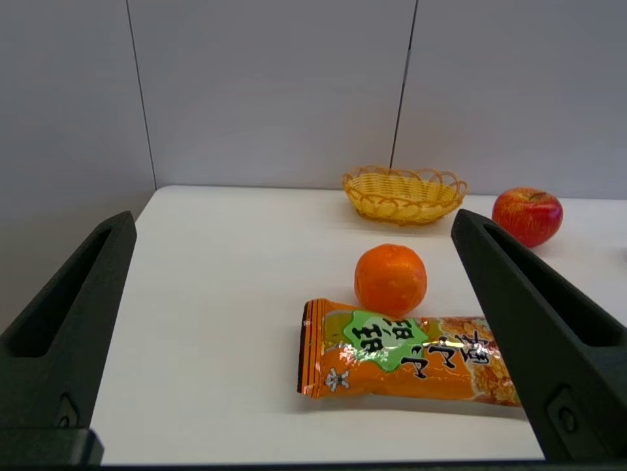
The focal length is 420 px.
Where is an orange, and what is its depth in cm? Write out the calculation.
Location: (390, 275)
Edge pixels: (354, 274), (426, 286)
Apparent size = √((426 − 354)² + (286 − 274)²) = 73 px
Actual size ≈ 7.3 cm
Depth = focal length × actual size / apparent size = 420 × 7.3 / 73 = 42.0 cm
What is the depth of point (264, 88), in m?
0.648
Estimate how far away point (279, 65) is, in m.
0.626
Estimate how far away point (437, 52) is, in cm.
60.1
